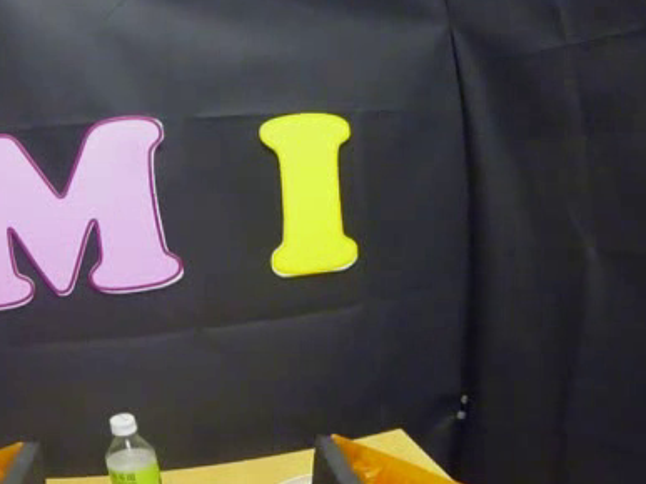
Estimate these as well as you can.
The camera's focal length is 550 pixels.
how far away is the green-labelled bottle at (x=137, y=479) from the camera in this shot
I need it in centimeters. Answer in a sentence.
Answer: From where the picture was taken, the green-labelled bottle at (x=137, y=479) is about 53 cm away.
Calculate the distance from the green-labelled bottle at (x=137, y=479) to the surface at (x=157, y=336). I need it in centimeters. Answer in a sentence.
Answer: The distance separating the green-labelled bottle at (x=137, y=479) and the surface at (x=157, y=336) is roughly 33 cm.
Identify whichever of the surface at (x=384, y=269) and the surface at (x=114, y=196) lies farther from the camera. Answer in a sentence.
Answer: Between the surface at (x=114, y=196) and the surface at (x=384, y=269), the one that lies farther from the camera is the surface at (x=384, y=269).
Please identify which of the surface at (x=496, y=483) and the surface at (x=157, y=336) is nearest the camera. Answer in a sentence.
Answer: In this photo, of the surface at (x=496, y=483) and the surface at (x=157, y=336), the one closer to the camera is the surface at (x=157, y=336).
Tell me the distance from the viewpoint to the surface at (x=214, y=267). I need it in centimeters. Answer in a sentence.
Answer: From where the picture was taken, the surface at (x=214, y=267) is about 86 cm away.
